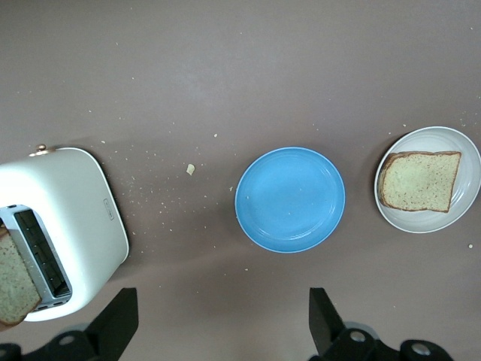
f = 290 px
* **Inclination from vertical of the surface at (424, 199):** 86°
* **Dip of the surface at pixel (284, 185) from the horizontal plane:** 1°
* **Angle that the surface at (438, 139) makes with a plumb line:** 75°
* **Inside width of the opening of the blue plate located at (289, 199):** 7.3 inches
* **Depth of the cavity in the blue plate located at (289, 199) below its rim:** 0.6 inches
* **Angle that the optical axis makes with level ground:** 77°
